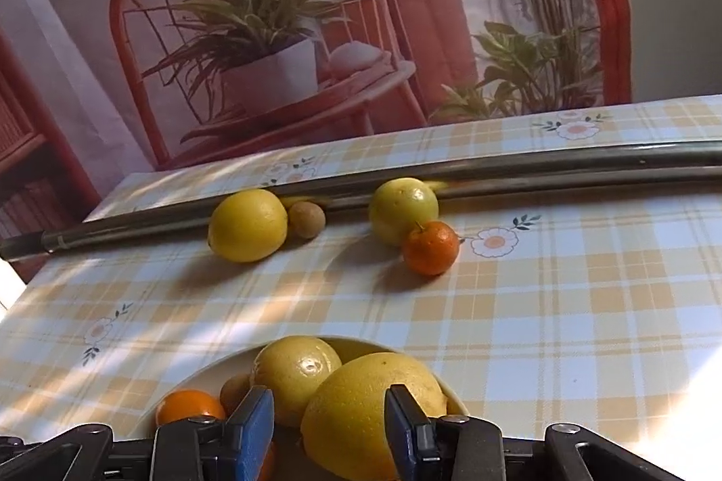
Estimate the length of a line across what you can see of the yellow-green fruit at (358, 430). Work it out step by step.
Real size ≈ 5.9 cm
Endpoints: (329, 470), (413, 358)
Size in the image = √((413 − 329)² + (470 − 358)²) = 140 px
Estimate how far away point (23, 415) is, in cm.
34.6
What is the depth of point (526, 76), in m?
0.797
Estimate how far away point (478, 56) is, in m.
0.765
